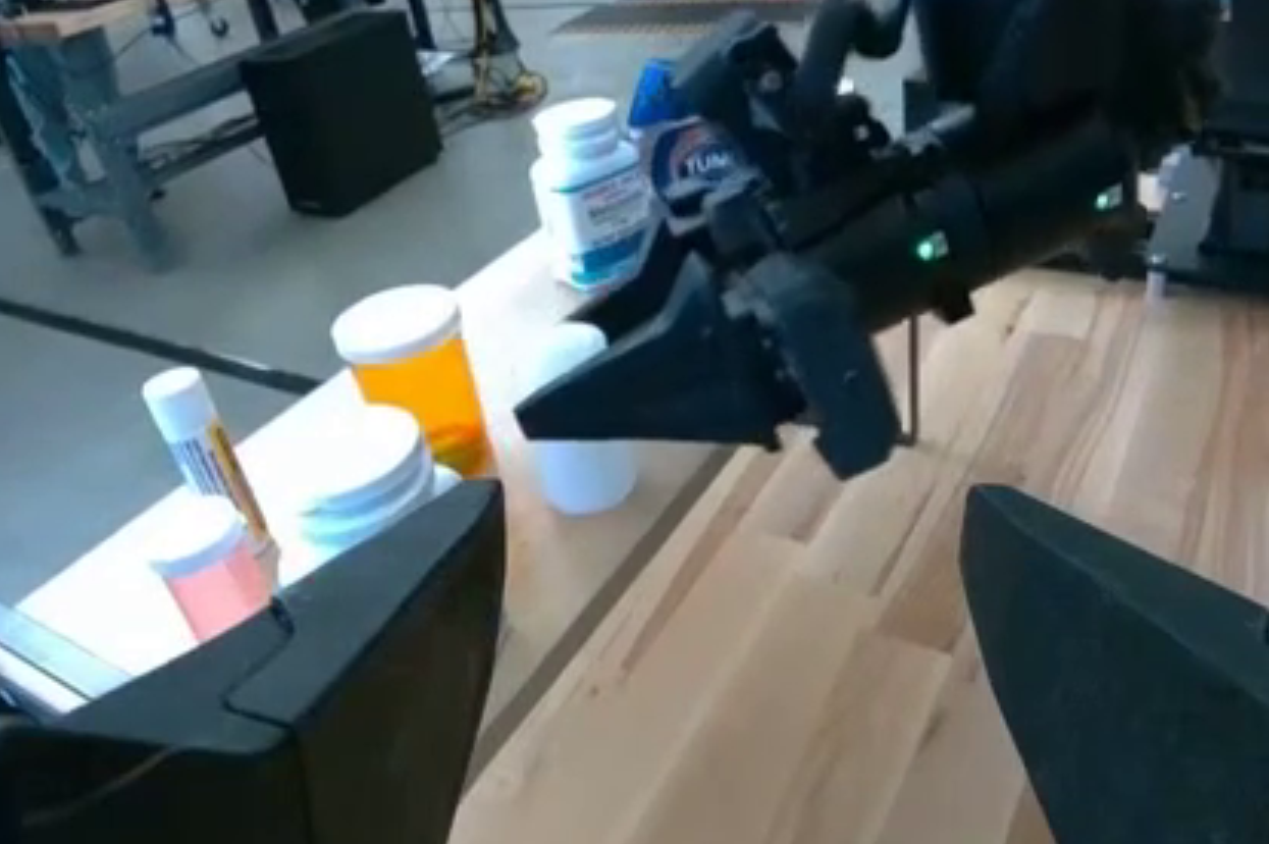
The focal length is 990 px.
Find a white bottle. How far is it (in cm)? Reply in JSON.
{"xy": [585, 172], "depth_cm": 46.8}
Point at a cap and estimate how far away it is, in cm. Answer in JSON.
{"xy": [395, 322], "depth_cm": 34.7}
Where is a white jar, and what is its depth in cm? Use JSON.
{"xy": [374, 478], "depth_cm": 24.0}
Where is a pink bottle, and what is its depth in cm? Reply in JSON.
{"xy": [200, 545], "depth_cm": 26.5}
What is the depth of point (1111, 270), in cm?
70.4
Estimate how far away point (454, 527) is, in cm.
9.1
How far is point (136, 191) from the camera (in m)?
3.269
